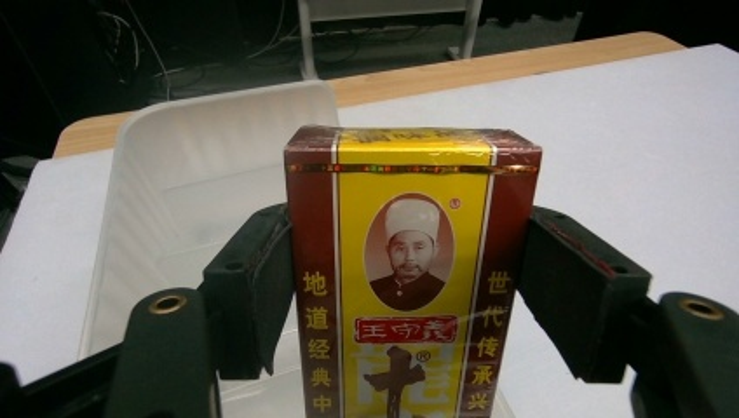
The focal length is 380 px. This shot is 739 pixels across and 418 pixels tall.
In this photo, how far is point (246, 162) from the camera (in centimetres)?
25.3

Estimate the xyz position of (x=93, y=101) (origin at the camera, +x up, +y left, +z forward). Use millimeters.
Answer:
(340, 874, 1185)

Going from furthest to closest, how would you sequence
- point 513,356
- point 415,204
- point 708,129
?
point 708,129, point 513,356, point 415,204

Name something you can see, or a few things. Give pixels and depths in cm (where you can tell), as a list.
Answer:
- clear tub (216, 166)
- box (410, 281): 9.1 cm

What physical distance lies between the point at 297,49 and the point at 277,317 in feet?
5.880

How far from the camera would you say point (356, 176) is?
0.082 metres

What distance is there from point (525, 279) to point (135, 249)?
167mm

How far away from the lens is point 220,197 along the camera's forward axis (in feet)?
0.757

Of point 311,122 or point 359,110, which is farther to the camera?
point 359,110

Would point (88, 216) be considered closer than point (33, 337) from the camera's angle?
No

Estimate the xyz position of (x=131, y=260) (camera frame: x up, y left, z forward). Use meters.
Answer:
(-0.023, 0.106, 0.167)

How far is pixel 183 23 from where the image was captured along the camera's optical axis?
1293 millimetres

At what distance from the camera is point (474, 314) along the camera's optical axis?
9.4 cm

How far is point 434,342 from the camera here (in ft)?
0.317

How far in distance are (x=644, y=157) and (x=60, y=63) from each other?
1.381 metres

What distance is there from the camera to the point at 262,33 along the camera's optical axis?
1.570 metres

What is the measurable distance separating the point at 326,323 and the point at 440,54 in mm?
1842

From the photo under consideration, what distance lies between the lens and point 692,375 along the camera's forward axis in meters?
0.050
